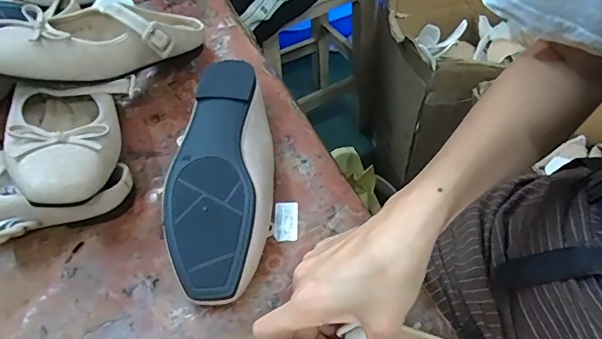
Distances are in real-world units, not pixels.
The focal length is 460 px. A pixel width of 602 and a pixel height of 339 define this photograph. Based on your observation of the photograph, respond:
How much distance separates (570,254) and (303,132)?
0.257 m

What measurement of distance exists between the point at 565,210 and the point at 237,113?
0.969ft

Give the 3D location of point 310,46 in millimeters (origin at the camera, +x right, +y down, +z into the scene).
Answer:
(28, -366, 1374)

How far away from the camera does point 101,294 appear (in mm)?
375

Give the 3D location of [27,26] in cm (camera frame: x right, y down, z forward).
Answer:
(-24.6, -12.8, 41.6)

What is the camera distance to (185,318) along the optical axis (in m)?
0.360

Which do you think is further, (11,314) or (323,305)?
(11,314)

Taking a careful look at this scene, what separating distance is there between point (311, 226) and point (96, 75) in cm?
24.9

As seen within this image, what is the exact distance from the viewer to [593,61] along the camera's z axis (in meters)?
0.353

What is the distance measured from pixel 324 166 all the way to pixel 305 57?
99.4cm

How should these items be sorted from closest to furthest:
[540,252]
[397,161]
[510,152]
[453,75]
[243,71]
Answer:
[510,152] < [540,252] < [243,71] < [453,75] < [397,161]

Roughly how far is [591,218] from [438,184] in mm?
146

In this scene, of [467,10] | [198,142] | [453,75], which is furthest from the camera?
[467,10]

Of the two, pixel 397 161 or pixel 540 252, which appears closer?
pixel 540 252

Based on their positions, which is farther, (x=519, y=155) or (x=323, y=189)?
(x=323, y=189)

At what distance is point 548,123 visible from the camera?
1.127 ft

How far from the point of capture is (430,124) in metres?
0.940

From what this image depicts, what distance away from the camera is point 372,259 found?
0.946ft

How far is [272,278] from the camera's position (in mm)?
376

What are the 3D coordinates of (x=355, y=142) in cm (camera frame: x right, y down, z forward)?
(15.8, -7.8, 133.8)

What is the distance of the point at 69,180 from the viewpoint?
13.75 inches

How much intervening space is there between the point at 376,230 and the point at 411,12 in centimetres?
108.1

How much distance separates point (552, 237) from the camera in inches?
14.54
